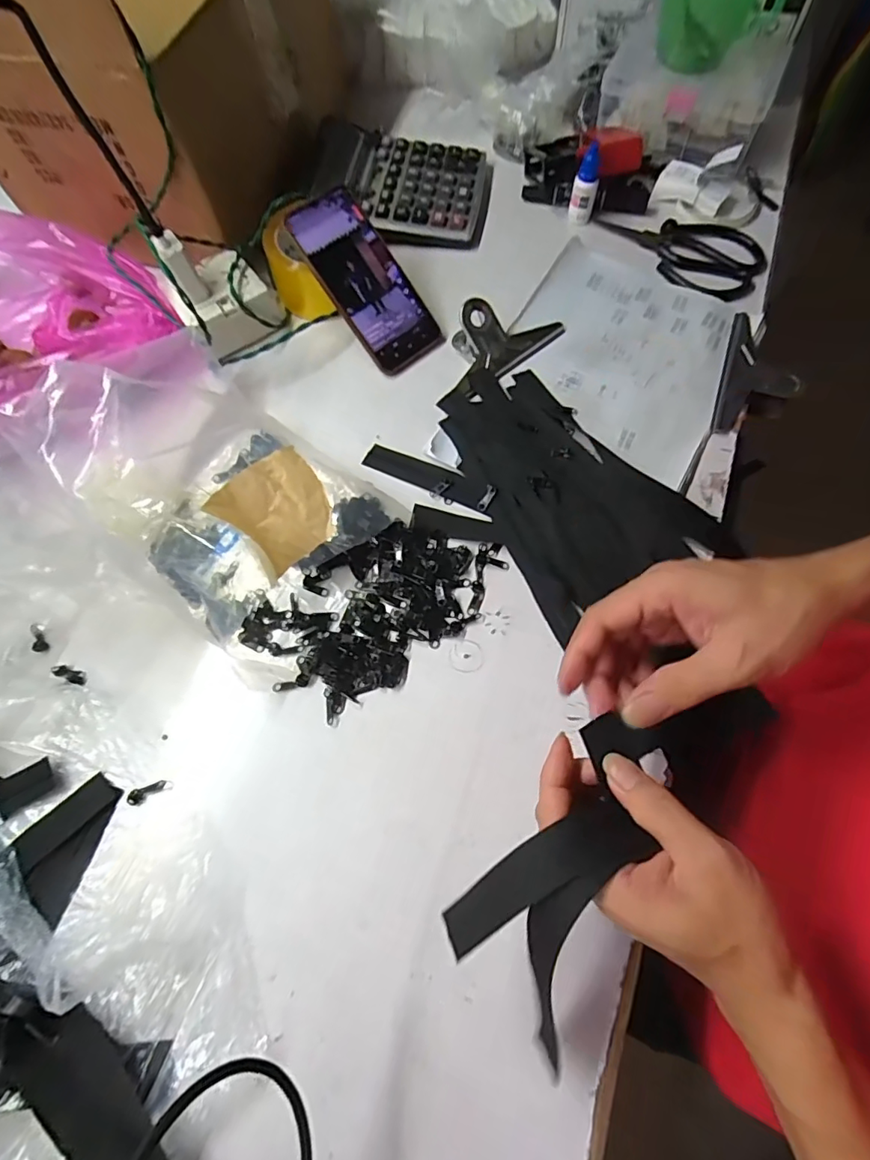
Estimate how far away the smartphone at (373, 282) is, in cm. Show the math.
Edges: (309, 200), (415, 363)
Actual size across the view ≈ 18.3 cm
Apparent size = sqrt((415 - 309)^2 + (363 - 200)^2) = 194 px
Focal length ≈ 530 px
Distance = focal length * actual size / apparent size = 530 * 18.3 / 194 = 50.0 cm
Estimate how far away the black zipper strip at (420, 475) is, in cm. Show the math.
Edges: (365, 455), (491, 502)
Actual size across the view ≈ 11.8 cm
Apparent size = sqrt((491 - 365)^2 + (502 - 455)^2) = 134 px
Distance = focal length * actual size / apparent size = 530 * 11.8 / 134 = 46.7 cm
